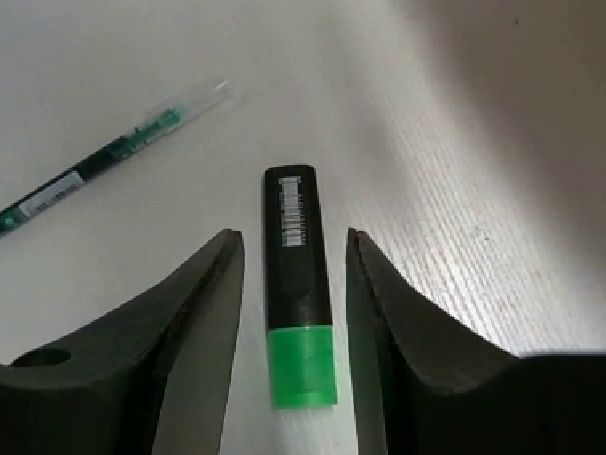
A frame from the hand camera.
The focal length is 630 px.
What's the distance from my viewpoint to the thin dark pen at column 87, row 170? 294 millimetres.
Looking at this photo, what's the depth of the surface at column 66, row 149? 303 millimetres.
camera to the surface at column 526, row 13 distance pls 313 millimetres.
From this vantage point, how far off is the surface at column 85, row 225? 294 millimetres.
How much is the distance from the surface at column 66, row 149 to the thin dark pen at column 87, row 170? 19 millimetres.
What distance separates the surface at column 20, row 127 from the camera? 306 millimetres.
